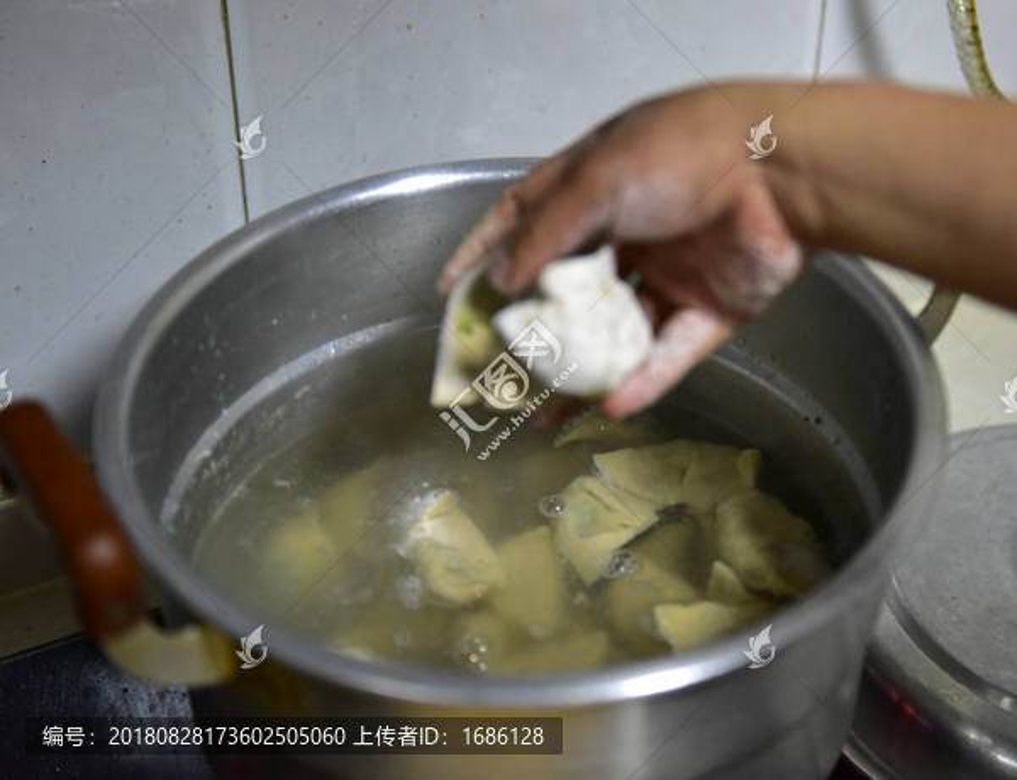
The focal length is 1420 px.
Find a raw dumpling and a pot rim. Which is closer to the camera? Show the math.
Raw dumpling: at (682, 472), depth ≈ 65.5 cm
Pot rim: at (453, 680), depth ≈ 44.1 cm
Compare the depths: 44.1 < 65.5
Closer to the camera: pot rim
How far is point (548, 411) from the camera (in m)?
0.58
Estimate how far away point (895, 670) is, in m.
0.60
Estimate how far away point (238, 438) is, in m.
0.65
